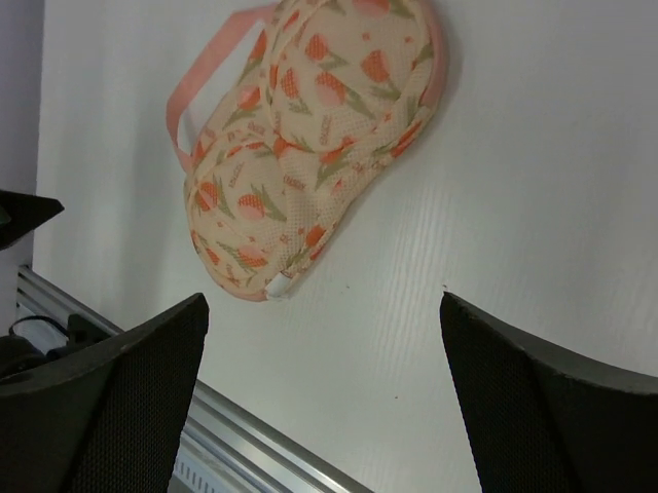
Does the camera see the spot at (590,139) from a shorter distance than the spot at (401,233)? yes
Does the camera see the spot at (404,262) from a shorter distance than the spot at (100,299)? yes
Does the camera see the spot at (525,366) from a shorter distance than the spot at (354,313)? yes
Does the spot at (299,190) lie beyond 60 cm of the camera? no
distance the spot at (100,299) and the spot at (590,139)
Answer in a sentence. The spot at (100,299) and the spot at (590,139) are 61.0 cm apart.
